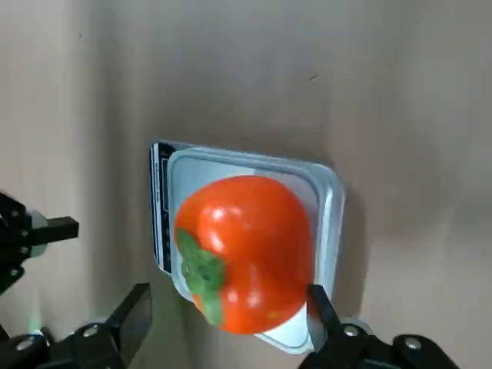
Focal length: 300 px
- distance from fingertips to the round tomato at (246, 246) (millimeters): 25
